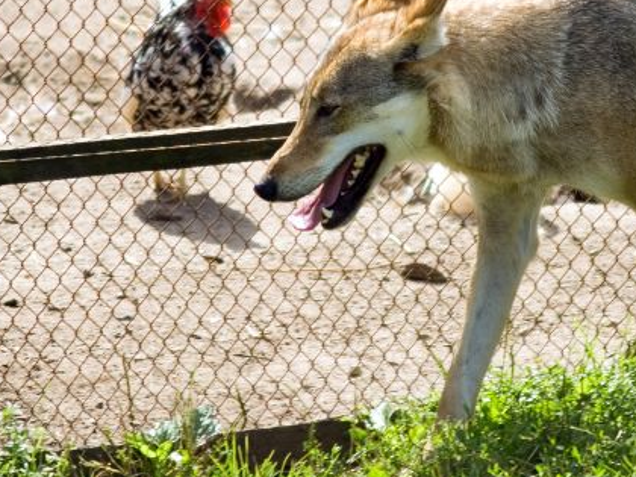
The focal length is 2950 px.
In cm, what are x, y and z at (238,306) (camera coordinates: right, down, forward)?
(-35, 30, 1301)

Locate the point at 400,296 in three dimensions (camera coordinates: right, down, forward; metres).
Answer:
(0.37, 0.26, 13.23)

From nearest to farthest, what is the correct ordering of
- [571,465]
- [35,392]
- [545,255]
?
1. [571,465]
2. [35,392]
3. [545,255]

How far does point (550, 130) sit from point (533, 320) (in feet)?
10.5

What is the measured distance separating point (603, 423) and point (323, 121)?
1390 millimetres

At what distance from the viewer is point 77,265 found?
13541 millimetres

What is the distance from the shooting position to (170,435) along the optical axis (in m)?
9.94

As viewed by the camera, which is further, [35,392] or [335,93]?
[35,392]

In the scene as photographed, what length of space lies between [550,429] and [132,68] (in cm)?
555

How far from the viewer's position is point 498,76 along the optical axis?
9641 millimetres

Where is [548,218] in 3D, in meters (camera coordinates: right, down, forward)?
(1.12, -0.10, 14.31)

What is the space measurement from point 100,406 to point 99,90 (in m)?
5.14

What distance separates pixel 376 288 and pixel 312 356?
1.03 meters

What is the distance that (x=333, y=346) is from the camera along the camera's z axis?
41.2 ft

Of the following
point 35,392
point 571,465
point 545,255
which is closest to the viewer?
point 571,465

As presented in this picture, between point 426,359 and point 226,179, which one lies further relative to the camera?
point 226,179

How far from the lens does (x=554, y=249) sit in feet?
45.3

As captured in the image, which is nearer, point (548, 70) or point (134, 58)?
point (548, 70)

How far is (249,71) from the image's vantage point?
54.5 ft

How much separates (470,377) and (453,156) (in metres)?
0.81

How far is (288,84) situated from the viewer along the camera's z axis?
53.2 feet

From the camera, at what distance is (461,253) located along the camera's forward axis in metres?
14.0

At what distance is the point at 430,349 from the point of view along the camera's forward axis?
11.2m
